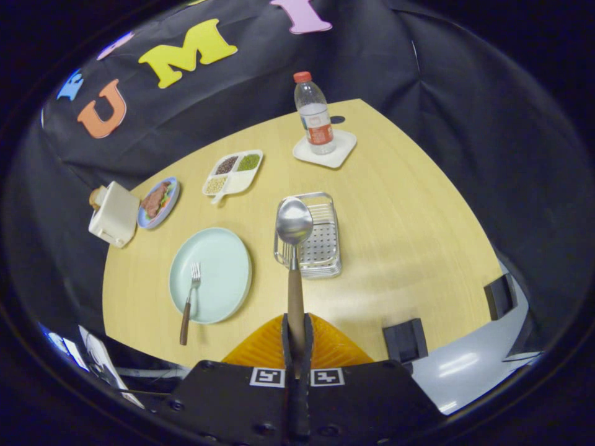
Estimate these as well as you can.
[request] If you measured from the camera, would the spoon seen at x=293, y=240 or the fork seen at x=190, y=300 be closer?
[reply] The spoon.
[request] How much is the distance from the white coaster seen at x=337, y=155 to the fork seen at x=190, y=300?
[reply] Looks like 456 millimeters.
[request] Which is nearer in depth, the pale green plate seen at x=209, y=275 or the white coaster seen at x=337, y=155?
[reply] The pale green plate.
